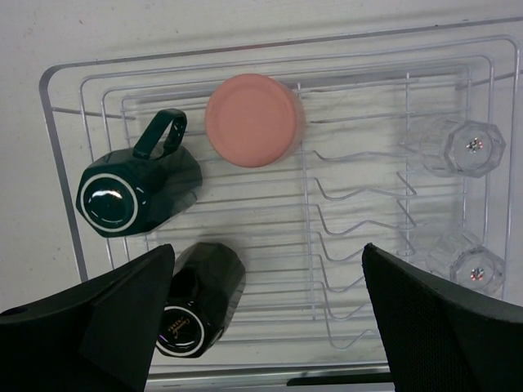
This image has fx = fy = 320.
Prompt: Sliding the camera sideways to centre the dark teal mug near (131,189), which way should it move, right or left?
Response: Left

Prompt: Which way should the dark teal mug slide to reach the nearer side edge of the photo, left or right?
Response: Left

